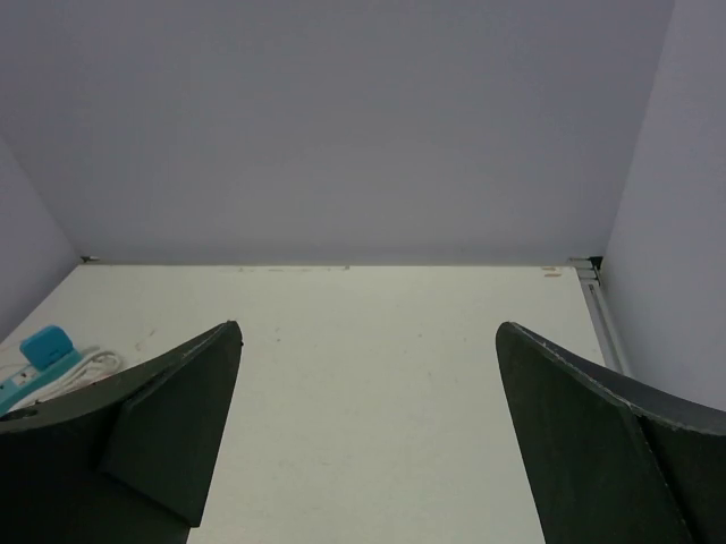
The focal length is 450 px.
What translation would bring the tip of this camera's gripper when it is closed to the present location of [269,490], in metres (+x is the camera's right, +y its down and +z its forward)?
(-0.133, 0.259, 0.431)

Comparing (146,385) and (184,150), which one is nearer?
(146,385)

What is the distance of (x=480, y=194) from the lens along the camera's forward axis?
2.664 ft

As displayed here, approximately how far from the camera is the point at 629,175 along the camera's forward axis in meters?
0.74

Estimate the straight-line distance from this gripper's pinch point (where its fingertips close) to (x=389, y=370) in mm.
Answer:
576

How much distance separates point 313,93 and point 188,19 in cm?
21.9

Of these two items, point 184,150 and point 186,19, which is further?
point 184,150

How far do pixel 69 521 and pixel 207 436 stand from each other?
0.167 feet

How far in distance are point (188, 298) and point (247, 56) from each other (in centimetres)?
47.3

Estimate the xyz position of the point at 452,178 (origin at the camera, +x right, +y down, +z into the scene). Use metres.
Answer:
(0.143, -0.181, 0.801)

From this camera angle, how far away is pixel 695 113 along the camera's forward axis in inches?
21.54

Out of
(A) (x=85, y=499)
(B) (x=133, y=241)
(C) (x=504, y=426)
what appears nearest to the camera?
(A) (x=85, y=499)

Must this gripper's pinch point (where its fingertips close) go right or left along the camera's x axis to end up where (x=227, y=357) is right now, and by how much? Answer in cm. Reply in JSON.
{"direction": "left", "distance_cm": 4.3}

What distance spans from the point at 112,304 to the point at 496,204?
0.79 metres

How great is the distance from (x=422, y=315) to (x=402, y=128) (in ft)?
1.06

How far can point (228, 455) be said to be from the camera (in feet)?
2.02

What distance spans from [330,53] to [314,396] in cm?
53.3

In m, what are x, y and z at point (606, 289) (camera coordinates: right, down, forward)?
(0.435, 0.019, 0.823)

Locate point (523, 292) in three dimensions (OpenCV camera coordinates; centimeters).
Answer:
(27.4, 2.5, 80.7)

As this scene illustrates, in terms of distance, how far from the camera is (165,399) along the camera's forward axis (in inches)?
3.79

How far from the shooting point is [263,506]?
0.57m

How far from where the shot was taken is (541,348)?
0.373 ft

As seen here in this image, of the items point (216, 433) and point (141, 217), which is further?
point (141, 217)

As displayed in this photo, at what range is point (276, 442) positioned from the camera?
0.63 metres

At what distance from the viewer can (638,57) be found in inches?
25.04

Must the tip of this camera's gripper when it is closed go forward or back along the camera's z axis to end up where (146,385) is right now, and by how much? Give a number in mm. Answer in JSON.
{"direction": "back", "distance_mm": 59}

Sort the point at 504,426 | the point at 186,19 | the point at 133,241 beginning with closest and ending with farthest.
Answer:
the point at 504,426 → the point at 186,19 → the point at 133,241
